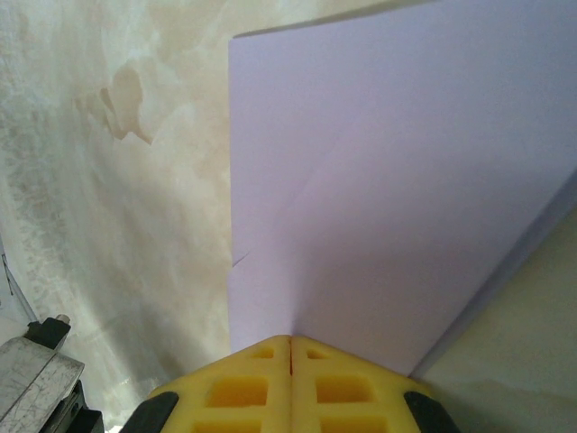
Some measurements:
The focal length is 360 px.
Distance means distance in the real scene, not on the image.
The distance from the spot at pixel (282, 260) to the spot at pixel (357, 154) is 3.5 cm.
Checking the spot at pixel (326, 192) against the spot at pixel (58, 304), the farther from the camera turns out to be the spot at pixel (58, 304).
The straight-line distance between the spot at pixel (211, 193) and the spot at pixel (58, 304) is 30.7 cm.
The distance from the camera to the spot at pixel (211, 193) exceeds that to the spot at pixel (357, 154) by 3.9 cm.
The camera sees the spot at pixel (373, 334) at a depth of 7.4 cm.
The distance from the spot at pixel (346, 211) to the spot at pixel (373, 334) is 2.6 cm.
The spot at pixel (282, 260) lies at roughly 8.9 cm from the camera.
